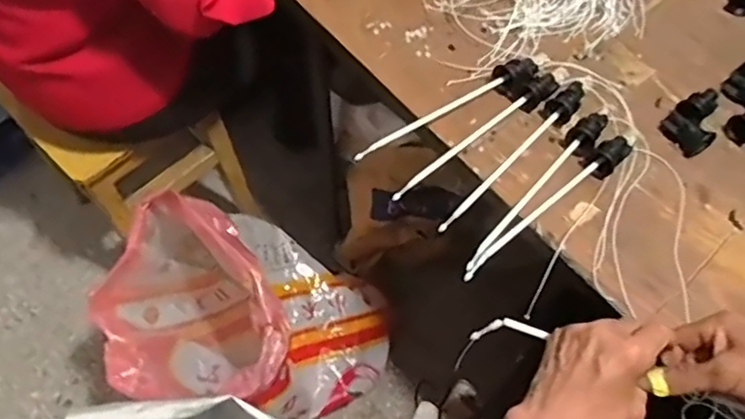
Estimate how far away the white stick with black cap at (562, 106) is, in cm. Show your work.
Endpoints: (438, 228), (584, 93)
Physical size ≈ 19.5 cm
Size in pixels = √((584 - 438)² + (228 - 93)²) = 199 px
Focal length ≈ 620 px
Depth = focal length · physical size / size in pixels = 620 · 19.5 / 199 = 60.8 cm
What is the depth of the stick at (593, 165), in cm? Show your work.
Endpoints: (469, 280), (623, 136)
Physical size ≈ 19.9 cm
Size in pixels = √((623 - 469)² + (280 - 136)²) = 211 px
Depth = focal length · physical size / size in pixels = 620 · 19.9 / 211 = 58.5 cm
